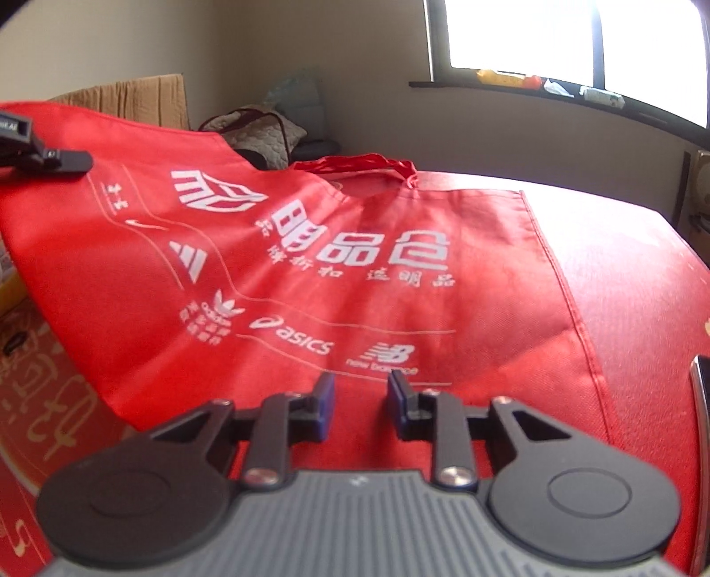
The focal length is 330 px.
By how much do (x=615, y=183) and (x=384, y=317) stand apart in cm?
136.2

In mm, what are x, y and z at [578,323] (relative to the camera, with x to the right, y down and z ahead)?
(137, 12, 170)

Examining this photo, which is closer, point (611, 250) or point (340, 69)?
point (611, 250)

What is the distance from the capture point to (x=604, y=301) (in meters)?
0.22

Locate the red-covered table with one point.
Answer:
(644,289)

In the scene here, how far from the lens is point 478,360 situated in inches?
6.27

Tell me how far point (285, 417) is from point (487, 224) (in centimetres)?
26.3

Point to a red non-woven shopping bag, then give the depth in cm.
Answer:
[355,266], 23.5 cm

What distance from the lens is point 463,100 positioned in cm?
104.5

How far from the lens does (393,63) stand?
3.453 feet

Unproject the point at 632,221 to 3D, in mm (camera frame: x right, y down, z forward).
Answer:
(417, -125, 357)

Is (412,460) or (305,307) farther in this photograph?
(305,307)

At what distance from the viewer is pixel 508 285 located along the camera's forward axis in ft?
0.66

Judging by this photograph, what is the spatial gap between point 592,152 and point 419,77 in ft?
2.44

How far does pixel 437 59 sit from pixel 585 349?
1353mm

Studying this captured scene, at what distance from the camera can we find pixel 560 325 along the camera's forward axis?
17.0 centimetres

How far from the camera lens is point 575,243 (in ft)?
0.99

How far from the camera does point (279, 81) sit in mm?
1222

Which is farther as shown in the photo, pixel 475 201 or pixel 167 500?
pixel 475 201
